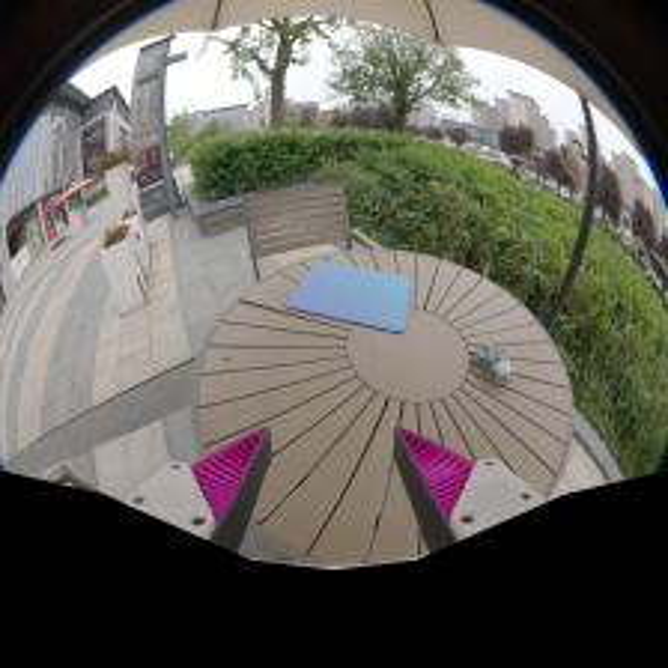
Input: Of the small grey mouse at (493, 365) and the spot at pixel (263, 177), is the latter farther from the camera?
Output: Yes.
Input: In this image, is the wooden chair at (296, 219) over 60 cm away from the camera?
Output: Yes.
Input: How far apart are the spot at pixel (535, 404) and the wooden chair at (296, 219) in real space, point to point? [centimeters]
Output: 112.0 cm.
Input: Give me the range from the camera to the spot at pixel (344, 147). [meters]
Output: 3.116 m.
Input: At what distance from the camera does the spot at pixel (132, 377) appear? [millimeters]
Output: 1285 mm.
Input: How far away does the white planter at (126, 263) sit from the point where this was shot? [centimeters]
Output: 153.3 cm.
